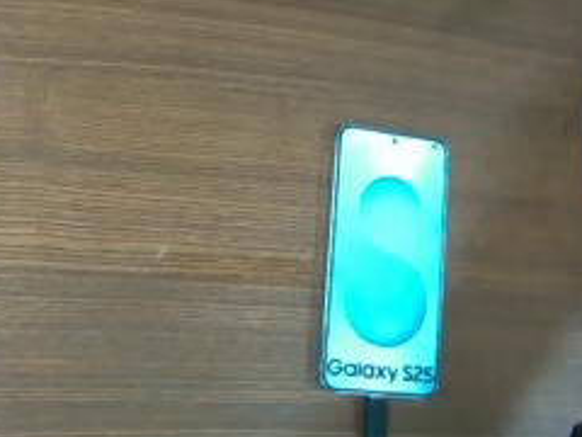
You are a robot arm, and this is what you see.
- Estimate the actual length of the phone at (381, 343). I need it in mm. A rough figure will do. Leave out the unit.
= 145
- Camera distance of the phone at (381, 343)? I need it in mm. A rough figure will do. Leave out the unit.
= 429
